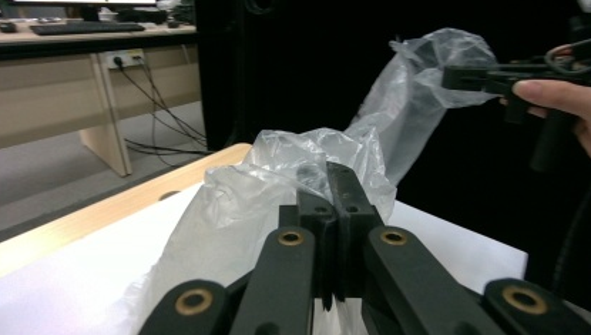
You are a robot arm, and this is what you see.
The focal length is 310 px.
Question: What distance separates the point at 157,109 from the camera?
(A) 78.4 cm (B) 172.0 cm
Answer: B

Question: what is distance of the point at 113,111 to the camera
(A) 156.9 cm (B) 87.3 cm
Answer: A

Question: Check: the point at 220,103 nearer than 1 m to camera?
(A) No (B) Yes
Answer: A

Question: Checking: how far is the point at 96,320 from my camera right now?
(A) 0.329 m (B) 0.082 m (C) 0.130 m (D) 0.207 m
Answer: A

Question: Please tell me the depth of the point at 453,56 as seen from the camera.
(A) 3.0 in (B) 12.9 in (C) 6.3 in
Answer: B

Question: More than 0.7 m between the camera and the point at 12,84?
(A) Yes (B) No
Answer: A

